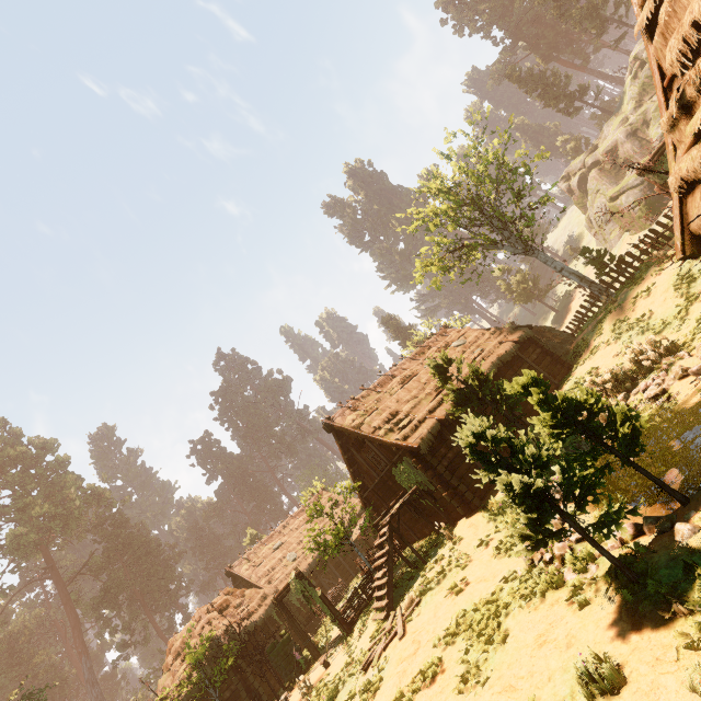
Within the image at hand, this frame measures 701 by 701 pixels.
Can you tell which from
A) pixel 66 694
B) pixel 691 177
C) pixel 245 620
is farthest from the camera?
pixel 66 694

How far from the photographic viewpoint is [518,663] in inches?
247

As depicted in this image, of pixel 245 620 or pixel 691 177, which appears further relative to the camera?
pixel 245 620

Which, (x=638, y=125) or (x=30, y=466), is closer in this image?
(x=638, y=125)

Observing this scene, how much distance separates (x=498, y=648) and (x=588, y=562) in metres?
2.48

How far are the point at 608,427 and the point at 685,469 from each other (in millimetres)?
3682

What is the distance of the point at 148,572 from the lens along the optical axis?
5319cm

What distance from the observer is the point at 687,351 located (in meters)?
12.2

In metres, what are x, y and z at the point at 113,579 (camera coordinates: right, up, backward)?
(-33.45, -32.37, -49.44)

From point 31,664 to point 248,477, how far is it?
1396 inches

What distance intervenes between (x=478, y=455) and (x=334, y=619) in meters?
14.5

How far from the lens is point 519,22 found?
195 ft

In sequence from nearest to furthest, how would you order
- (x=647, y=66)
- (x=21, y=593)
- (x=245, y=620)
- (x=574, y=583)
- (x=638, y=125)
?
(x=574, y=583) → (x=245, y=620) → (x=647, y=66) → (x=638, y=125) → (x=21, y=593)

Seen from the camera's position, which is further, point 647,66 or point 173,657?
point 647,66

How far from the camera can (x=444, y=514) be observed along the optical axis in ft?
50.3

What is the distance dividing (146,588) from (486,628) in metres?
62.0

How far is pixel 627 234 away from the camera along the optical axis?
131ft

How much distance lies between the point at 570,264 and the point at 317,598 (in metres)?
68.9

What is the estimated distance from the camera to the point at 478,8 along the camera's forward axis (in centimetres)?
6078

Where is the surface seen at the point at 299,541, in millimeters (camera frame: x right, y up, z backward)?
(-4539, -17032, -31234)

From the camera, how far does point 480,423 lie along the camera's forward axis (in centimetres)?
666

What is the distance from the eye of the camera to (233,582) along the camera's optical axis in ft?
96.7

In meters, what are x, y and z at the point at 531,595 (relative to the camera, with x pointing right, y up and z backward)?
(3.95, -5.33, -7.64)
